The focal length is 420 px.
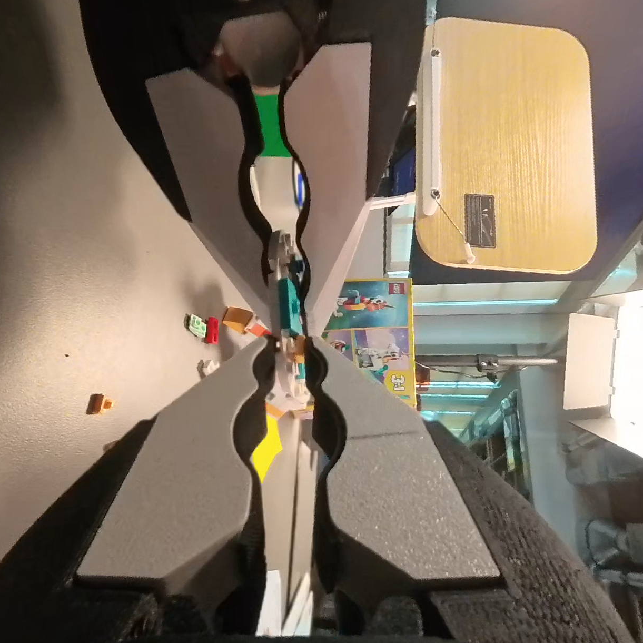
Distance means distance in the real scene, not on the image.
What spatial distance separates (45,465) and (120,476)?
0.242 ft

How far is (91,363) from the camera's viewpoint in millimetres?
152

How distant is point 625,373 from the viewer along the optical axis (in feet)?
2.51

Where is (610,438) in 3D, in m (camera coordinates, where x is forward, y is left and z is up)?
(0.656, -0.432, -0.187)

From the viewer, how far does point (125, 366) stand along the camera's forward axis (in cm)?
17.3

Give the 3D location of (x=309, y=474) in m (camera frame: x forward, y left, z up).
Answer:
(0.608, 0.022, -0.236)

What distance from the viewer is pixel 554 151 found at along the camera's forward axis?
61.8 cm

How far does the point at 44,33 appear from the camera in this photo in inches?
5.66

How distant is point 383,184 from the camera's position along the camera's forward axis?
6.405 feet

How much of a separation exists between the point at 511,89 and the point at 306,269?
0.60m

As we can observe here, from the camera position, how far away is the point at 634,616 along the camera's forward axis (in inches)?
146.35

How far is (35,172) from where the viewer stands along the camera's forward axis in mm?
134

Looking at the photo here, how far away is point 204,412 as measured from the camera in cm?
9.4

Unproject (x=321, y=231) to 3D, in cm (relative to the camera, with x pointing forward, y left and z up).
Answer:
(14.8, 0.1, 2.8)

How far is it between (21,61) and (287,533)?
0.47 m
